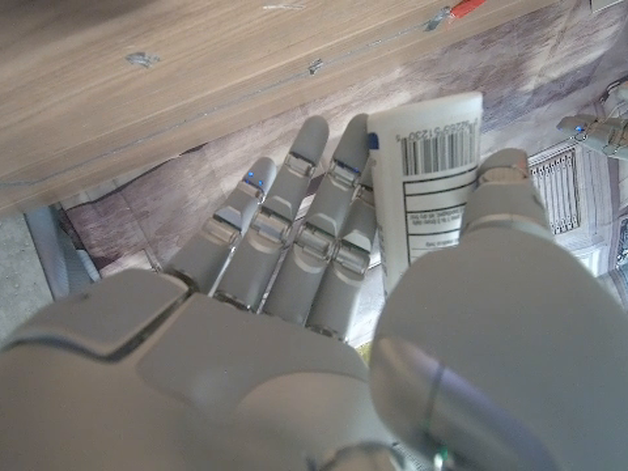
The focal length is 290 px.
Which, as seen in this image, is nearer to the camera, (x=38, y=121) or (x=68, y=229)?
(x=38, y=121)

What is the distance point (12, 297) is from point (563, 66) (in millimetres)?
1236

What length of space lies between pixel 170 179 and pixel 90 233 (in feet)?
0.727

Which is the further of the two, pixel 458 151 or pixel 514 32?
pixel 514 32

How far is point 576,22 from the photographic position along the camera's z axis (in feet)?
2.287

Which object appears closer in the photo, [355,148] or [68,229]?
[355,148]

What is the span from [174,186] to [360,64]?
1.519ft

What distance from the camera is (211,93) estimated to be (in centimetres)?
32.4

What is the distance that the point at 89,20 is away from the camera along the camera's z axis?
0.140 m

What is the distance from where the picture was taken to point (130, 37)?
0.549 feet

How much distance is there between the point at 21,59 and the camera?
0.145 m

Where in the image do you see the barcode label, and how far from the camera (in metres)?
[435, 165], 0.103 metres

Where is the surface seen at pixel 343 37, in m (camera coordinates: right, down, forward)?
(0.031, -0.199, 0.327)

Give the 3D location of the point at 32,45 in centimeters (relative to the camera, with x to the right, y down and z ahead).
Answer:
(-14.1, -8.8, 14.0)

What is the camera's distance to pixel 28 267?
574 mm

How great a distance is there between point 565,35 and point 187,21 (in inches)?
34.12

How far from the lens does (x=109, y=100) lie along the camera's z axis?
236 mm

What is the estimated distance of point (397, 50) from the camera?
505 mm
